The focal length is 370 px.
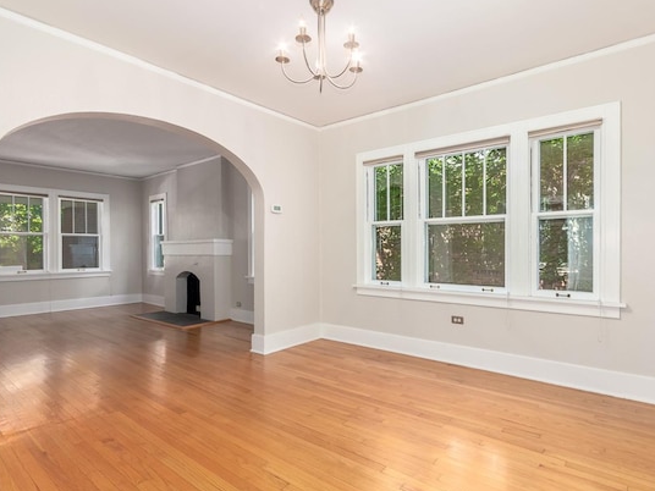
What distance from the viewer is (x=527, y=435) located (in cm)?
235

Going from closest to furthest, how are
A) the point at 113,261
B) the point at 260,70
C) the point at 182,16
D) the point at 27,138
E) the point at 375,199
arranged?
the point at 182,16 < the point at 260,70 < the point at 375,199 < the point at 27,138 < the point at 113,261

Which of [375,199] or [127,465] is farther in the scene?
[375,199]

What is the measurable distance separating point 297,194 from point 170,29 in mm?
2334

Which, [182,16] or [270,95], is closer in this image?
[182,16]

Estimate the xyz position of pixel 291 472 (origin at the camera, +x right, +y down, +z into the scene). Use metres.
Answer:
(-0.20, 1.26, 2.04)

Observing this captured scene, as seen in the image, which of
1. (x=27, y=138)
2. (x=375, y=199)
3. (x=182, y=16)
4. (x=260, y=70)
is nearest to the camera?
(x=182, y=16)

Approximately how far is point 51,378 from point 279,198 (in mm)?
2923

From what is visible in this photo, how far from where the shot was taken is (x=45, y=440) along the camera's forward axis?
2.44 metres

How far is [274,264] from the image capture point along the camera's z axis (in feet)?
14.8

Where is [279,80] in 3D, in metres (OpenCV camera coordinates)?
(-0.47, -1.63, 3.67)

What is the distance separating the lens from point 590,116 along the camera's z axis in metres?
3.06

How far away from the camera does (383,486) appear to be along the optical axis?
1885mm

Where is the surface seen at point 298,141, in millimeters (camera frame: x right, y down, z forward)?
(-367, -1373, 4864)

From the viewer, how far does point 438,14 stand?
259cm

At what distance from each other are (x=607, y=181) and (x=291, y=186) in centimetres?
333

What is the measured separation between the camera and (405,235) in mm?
4304

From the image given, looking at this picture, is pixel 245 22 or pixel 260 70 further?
pixel 260 70

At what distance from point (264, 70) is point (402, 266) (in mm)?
2549

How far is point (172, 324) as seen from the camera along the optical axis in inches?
243

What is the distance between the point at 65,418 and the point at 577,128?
4.76 metres

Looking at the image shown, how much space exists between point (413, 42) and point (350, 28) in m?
0.69

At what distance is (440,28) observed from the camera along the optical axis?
2.77 m
